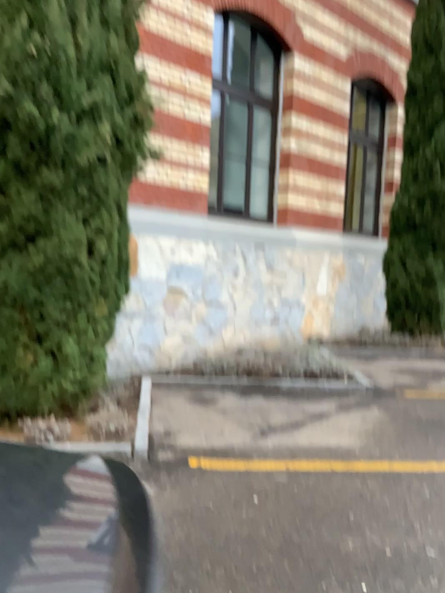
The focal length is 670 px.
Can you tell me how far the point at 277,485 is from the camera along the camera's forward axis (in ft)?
12.7

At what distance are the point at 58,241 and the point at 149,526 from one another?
3.61 m

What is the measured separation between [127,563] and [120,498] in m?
0.19

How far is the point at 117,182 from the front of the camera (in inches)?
184

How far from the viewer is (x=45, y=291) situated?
4.42 m

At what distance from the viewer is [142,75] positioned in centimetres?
475

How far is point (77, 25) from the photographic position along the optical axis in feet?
14.2

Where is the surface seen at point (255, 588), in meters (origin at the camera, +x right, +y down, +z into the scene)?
(0.13, 1.19, 2.68)

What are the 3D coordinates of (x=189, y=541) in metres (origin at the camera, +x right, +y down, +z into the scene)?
(-0.15, 1.14, 3.09)

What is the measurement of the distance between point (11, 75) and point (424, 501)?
3.52 meters

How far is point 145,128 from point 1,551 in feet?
14.4

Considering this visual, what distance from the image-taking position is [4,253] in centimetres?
443

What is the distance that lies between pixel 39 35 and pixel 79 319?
5.93 feet

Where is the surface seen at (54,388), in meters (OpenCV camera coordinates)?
(-1.13, 0.62, 4.53)

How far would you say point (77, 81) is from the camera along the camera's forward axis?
4.28 meters

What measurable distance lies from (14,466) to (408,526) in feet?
8.93

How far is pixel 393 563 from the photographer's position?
9.61 feet

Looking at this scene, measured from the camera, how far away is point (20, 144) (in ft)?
14.0
